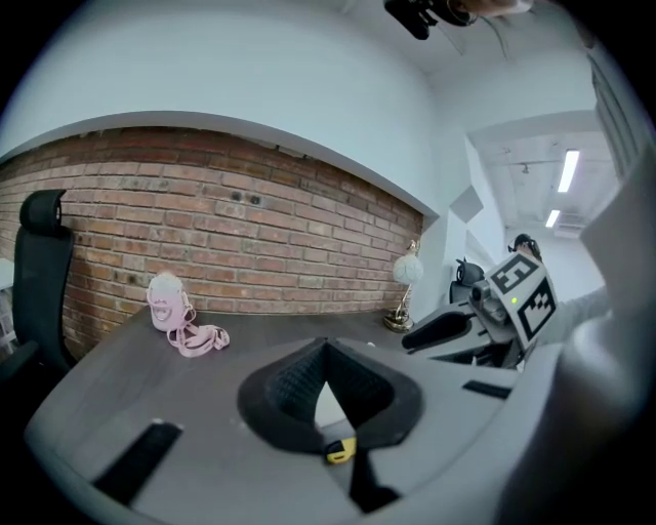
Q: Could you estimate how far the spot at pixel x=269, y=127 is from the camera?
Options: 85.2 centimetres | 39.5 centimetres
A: 39.5 centimetres
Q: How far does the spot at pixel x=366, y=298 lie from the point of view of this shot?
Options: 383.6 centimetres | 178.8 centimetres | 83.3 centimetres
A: 83.3 centimetres
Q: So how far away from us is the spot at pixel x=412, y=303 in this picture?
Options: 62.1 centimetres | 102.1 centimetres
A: 102.1 centimetres
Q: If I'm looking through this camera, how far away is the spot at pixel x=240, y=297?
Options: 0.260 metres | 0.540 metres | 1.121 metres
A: 0.540 metres
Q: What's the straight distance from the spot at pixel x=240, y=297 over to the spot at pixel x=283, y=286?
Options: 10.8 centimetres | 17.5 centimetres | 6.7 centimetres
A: 17.5 centimetres
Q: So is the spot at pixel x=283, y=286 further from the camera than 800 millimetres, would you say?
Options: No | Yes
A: No
